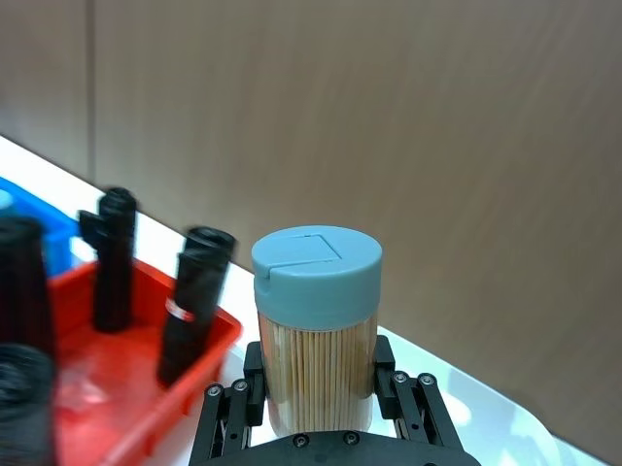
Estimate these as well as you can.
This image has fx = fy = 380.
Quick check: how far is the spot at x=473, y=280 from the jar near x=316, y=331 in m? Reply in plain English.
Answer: About 0.39 metres, straight-line.
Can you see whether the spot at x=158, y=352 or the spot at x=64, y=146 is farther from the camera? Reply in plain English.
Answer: That's the spot at x=64, y=146.
